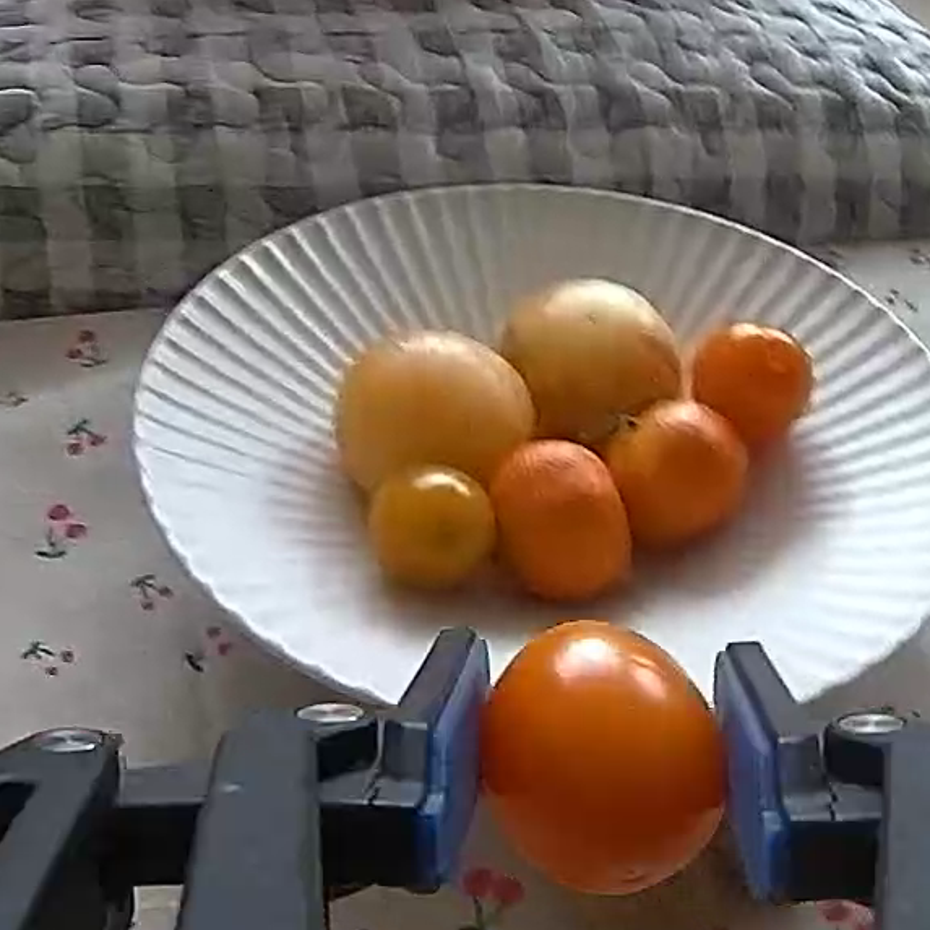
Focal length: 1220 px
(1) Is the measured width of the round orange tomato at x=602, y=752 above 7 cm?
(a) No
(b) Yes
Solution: (a) No
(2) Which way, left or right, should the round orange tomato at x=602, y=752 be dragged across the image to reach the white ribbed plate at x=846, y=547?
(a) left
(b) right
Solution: (b) right
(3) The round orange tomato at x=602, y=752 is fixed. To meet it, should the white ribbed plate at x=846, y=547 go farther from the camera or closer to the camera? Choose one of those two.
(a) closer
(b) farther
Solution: (a) closer
